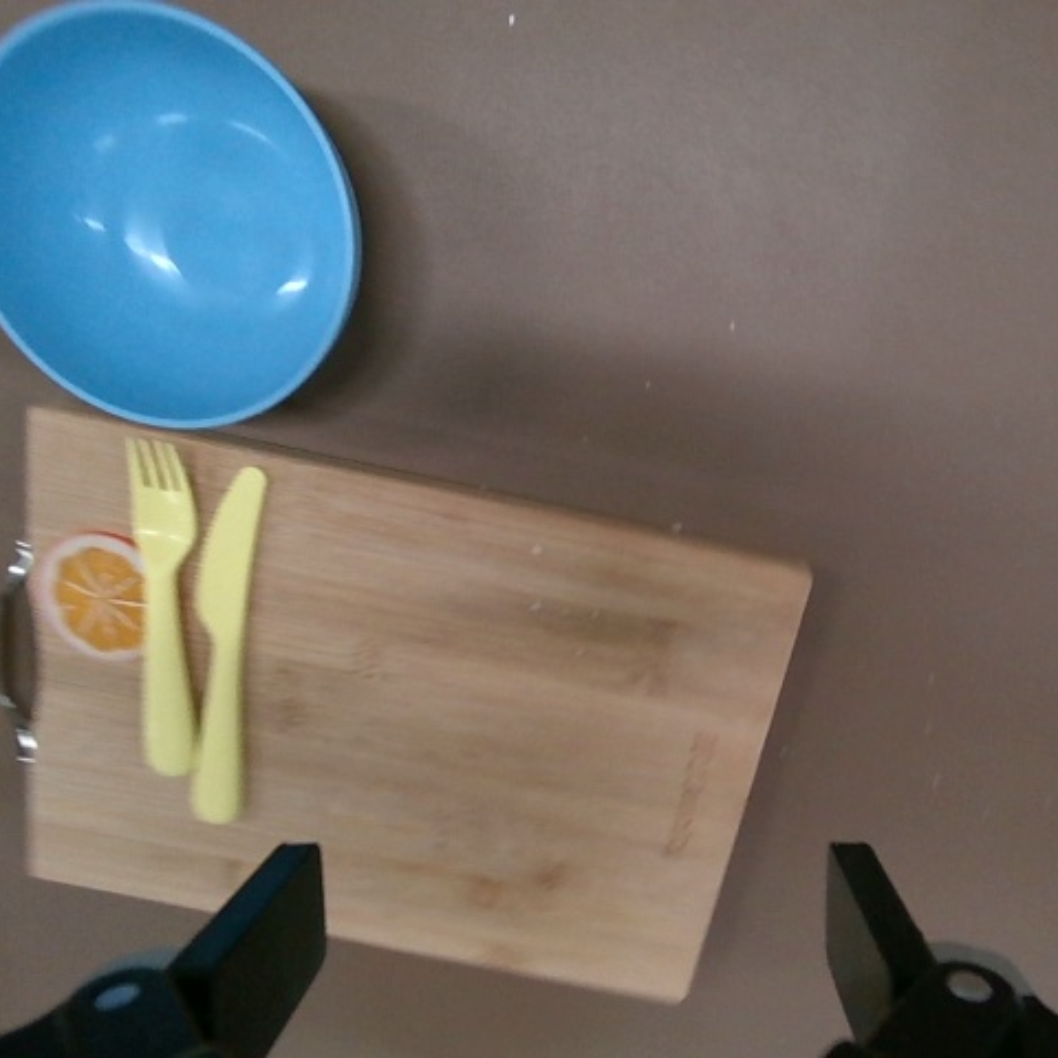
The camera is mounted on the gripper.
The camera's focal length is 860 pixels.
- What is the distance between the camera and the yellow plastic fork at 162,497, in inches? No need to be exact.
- 14 inches
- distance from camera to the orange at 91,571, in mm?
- 362 millimeters
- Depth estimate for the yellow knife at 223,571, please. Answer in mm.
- 360 millimeters
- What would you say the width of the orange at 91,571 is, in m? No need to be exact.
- 0.05 meters
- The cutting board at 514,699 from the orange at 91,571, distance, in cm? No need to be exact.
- 19 centimeters
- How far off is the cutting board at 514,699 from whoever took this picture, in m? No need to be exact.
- 0.38 meters
